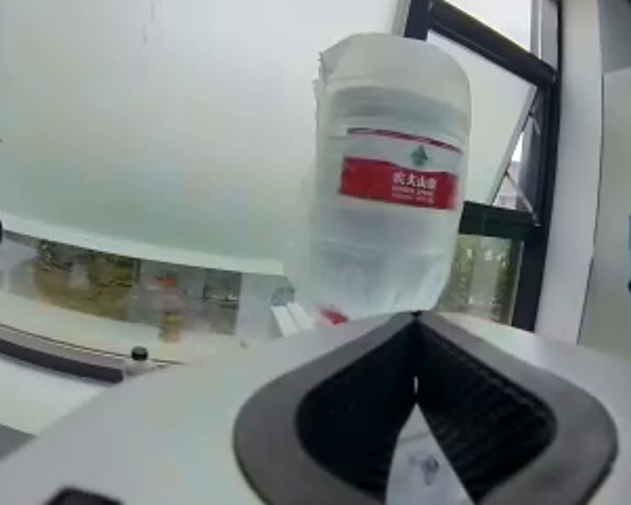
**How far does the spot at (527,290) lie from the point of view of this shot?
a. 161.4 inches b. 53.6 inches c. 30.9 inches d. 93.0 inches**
b. 53.6 inches

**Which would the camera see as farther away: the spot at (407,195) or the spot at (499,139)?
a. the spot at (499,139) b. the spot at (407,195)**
a. the spot at (499,139)

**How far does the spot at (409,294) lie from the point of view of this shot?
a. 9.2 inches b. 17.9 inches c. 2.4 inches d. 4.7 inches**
b. 17.9 inches

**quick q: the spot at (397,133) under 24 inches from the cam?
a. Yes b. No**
a. Yes

